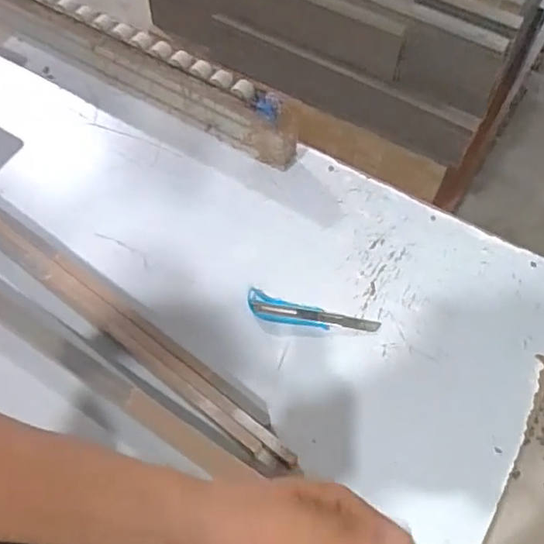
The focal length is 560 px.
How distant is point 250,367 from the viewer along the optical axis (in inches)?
33.12

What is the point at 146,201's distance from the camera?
985mm

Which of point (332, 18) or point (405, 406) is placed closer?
point (405, 406)

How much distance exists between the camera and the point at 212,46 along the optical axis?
1727 mm

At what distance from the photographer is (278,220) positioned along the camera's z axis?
3.181 feet

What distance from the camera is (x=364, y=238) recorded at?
3.105ft

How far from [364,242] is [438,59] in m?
0.717

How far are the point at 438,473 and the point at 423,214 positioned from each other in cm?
44.6

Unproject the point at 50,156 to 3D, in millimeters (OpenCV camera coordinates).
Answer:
(-392, -202, 1052)

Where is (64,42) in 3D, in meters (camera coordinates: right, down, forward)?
(-0.387, -0.429, 1.127)

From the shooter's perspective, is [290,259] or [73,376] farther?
[290,259]

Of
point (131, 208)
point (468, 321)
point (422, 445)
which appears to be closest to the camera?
point (422, 445)

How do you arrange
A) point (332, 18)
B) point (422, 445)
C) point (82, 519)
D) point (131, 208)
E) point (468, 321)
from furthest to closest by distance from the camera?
point (332, 18) → point (131, 208) → point (468, 321) → point (422, 445) → point (82, 519)

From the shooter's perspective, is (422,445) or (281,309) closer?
(422,445)

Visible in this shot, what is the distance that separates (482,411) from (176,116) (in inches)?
29.58

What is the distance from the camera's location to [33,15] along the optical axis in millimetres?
1131

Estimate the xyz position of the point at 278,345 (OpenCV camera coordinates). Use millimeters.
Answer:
(11, 113, 851)

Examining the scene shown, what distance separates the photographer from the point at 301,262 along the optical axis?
91.8cm

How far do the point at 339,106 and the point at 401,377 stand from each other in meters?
1.015

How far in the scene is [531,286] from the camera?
888 mm

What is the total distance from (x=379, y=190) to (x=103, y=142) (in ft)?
1.660

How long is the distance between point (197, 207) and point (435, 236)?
40.9cm

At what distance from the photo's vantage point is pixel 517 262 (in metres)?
0.912
